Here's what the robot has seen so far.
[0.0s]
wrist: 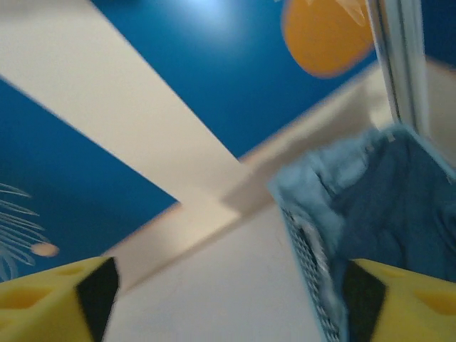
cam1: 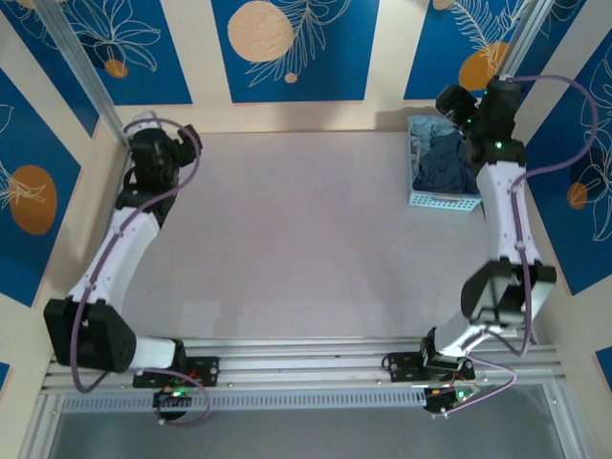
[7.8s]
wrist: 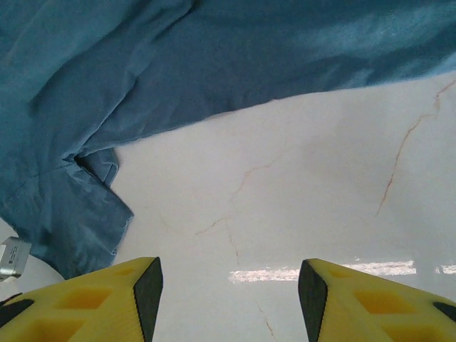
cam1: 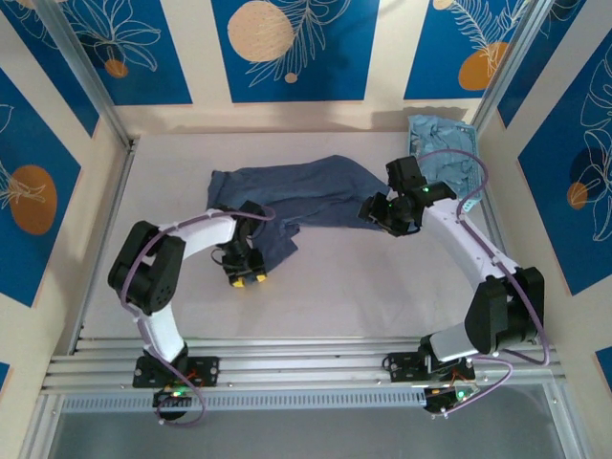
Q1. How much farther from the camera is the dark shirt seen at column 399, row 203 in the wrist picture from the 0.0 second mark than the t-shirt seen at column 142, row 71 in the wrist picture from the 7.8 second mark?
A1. 93 mm.

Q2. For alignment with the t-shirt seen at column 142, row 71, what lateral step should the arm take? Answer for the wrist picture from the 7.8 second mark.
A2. Left: 81 mm.

